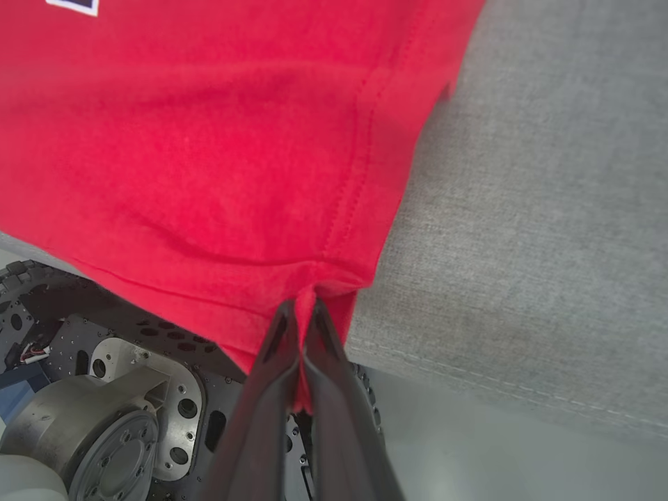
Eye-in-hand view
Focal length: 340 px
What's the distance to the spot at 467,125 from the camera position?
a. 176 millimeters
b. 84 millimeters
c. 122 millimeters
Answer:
c
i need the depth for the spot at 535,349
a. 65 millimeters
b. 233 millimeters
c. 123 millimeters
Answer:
c
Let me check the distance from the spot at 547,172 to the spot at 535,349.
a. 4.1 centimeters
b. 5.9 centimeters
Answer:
b
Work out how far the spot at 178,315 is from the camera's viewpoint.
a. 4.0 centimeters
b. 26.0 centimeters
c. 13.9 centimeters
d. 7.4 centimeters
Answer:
c
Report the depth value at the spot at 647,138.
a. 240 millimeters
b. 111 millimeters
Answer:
b
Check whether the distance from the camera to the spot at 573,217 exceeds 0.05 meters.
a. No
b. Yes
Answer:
b
